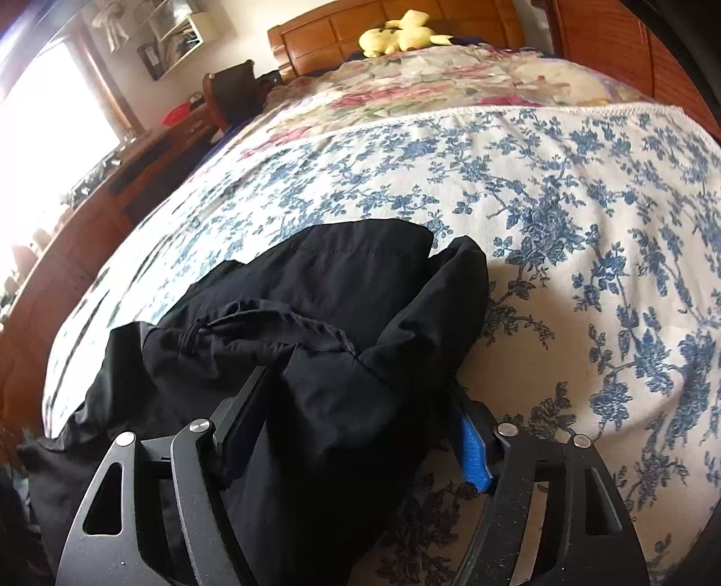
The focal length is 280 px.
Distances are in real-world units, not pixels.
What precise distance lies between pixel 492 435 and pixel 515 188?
0.219 m

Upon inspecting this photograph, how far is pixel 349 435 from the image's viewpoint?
0.086 m

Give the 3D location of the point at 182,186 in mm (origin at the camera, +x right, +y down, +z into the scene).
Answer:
(-547, -360, 715)

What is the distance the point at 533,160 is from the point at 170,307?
0.441 metres

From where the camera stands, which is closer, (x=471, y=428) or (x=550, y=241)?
(x=471, y=428)

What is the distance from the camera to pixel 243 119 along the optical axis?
1041 mm

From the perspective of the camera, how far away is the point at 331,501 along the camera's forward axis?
0.082 metres

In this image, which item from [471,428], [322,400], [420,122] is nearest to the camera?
[471,428]

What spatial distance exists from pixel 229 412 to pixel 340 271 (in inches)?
3.82

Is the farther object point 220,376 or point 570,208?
point 570,208

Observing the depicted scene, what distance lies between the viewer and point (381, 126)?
402 millimetres

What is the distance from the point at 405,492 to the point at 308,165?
42.2 centimetres

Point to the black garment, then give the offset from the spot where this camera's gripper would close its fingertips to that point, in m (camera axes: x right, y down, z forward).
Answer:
[338,293], offset (-0.009, -0.039, 0.016)

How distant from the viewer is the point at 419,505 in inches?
3.80

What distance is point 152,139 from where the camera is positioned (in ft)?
3.311

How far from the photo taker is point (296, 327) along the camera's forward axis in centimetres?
13.6

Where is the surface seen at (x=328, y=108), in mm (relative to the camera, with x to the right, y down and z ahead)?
(-70, -546, 659)

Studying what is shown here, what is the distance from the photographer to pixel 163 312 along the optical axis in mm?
281
